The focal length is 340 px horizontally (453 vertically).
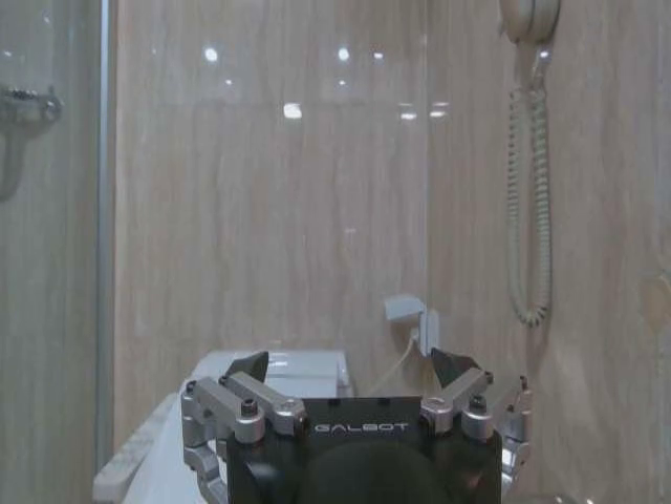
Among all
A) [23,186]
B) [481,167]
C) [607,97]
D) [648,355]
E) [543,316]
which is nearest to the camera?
[648,355]

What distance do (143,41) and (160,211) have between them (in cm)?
41.1

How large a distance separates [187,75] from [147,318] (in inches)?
23.30

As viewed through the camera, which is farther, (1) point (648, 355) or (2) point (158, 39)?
(2) point (158, 39)

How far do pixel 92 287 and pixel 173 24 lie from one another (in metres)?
0.664

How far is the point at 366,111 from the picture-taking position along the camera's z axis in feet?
3.508

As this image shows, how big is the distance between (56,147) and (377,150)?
984 millimetres

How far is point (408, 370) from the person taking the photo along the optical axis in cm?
105.8

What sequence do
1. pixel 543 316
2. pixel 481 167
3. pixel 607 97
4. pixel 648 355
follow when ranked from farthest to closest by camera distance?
pixel 481 167
pixel 543 316
pixel 607 97
pixel 648 355

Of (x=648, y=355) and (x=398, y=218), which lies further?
(x=398, y=218)

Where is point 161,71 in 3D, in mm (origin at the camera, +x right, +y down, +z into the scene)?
(-568, -442, 1077)

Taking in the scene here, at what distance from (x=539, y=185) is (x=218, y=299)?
916 mm

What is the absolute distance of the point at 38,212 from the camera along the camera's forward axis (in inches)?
36.88

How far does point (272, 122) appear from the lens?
1073 millimetres

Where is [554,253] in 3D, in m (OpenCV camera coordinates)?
(0.261, -0.004, 0.417)

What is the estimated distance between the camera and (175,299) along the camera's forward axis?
3.521 feet

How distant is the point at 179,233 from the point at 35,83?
53.0 centimetres

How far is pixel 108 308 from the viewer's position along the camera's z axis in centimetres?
107.6

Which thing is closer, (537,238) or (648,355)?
(648,355)

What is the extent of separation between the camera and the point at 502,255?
55.3 cm

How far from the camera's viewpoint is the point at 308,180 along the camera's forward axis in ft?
3.519

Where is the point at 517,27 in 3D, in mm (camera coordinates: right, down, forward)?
(221, -216, 426)

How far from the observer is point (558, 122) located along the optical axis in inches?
16.22
